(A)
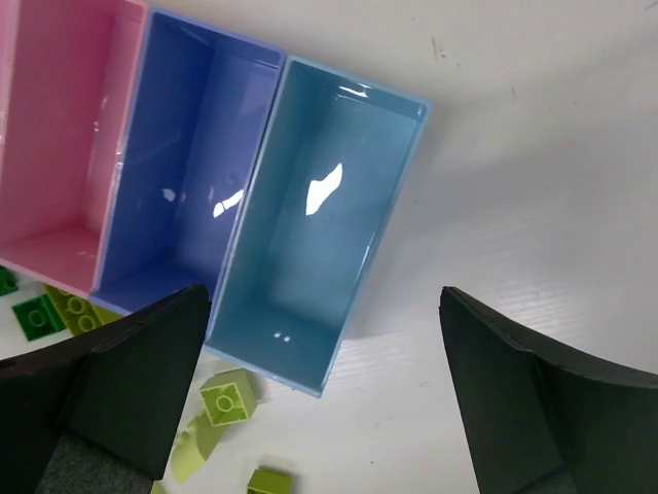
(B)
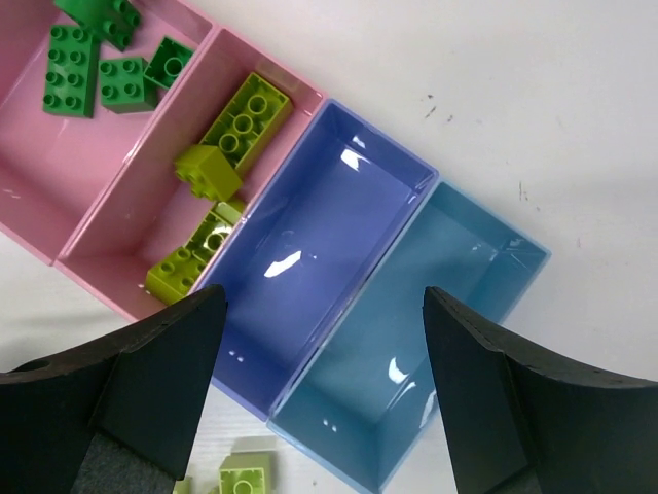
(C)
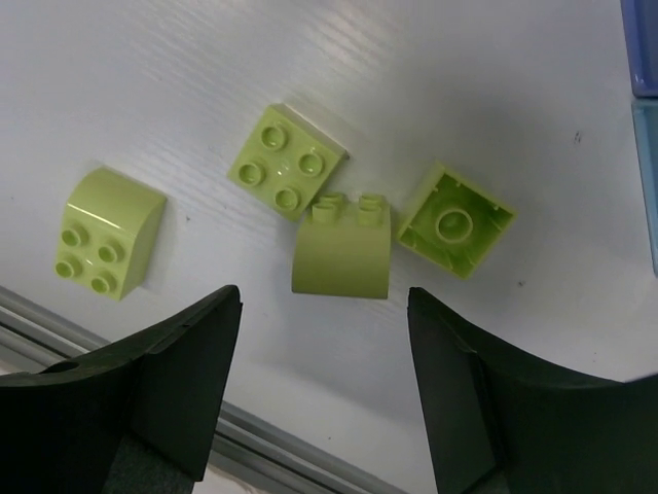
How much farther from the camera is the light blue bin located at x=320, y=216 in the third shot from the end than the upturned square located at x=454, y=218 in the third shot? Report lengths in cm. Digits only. 13.4
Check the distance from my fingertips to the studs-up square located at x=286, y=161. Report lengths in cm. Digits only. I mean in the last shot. 5.1
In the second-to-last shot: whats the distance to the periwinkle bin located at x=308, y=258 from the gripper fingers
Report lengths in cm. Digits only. 14.1
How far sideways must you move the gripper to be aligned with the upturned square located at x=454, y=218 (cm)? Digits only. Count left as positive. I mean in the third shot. -4.8
